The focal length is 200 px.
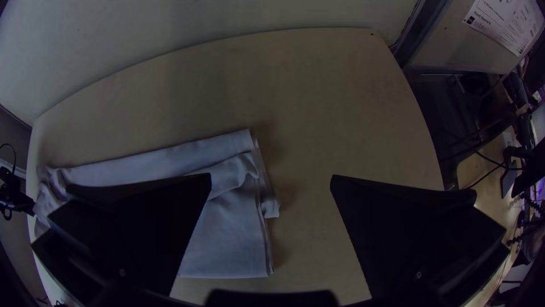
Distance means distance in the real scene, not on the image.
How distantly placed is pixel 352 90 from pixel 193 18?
12.14 inches

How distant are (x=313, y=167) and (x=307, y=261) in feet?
0.41

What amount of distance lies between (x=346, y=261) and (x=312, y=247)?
0.175ft

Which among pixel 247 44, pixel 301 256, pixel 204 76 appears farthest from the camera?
pixel 247 44

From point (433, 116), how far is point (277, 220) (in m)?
1.59

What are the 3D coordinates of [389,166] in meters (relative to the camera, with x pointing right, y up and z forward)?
(0.172, -0.053, 0.245)

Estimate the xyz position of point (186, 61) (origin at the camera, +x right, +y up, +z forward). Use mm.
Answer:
(-158, 127, 323)

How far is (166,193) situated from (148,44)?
39.0 centimetres

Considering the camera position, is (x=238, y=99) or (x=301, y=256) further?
(x=238, y=99)

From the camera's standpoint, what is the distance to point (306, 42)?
331 mm

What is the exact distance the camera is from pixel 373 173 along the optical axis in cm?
24.2

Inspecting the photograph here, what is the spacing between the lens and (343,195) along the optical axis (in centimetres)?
8.9

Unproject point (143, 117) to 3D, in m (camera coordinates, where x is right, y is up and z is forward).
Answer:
(-0.218, 0.020, 0.283)

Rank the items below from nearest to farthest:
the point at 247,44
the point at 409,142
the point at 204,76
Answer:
the point at 409,142, the point at 204,76, the point at 247,44

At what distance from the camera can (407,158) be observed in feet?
0.81

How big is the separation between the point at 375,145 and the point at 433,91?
1.63m

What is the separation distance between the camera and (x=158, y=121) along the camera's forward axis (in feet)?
0.92

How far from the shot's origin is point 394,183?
0.23m

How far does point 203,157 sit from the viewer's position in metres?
0.25

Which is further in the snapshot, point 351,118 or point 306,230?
point 351,118

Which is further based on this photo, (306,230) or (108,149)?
(108,149)

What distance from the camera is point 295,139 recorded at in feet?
0.87

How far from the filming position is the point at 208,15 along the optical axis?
300 mm
